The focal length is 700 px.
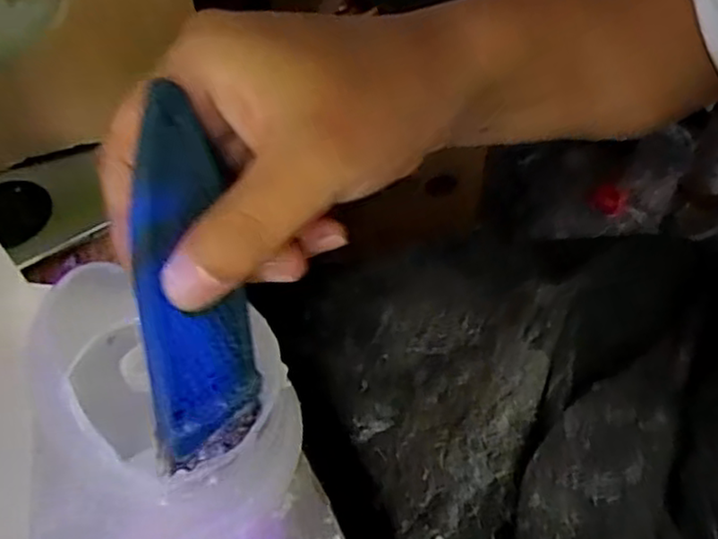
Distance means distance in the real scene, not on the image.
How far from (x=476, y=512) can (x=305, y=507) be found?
0.12 metres

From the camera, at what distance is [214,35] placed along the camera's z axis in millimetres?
213

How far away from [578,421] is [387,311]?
0.15 meters

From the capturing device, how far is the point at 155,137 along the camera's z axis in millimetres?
205

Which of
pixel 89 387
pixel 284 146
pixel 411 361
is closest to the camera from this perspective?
pixel 284 146

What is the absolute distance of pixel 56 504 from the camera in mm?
246

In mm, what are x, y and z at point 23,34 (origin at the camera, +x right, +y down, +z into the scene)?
(-167, -117, 348)

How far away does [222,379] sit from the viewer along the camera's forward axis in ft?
0.78

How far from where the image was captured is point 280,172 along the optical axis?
0.669ft

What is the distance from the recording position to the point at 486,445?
0.39m

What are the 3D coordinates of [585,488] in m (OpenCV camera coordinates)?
(0.111, 0.108, 0.344)

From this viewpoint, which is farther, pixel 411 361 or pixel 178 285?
pixel 411 361

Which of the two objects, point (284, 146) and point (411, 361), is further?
point (411, 361)

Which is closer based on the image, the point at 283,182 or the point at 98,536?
the point at 283,182

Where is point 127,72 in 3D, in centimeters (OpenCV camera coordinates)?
(-12.3, -10.5, 37.3)

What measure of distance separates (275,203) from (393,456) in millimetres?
256

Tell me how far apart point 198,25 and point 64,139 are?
0.21 metres

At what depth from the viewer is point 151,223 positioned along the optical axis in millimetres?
212

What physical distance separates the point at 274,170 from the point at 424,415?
261 millimetres

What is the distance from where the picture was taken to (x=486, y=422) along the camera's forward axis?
39.0 cm

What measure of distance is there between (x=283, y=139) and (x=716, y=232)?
1.06 metres

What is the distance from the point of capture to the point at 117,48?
0.36 meters

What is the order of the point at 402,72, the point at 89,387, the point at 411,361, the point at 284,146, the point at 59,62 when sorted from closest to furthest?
the point at 284,146 < the point at 402,72 < the point at 89,387 < the point at 59,62 < the point at 411,361
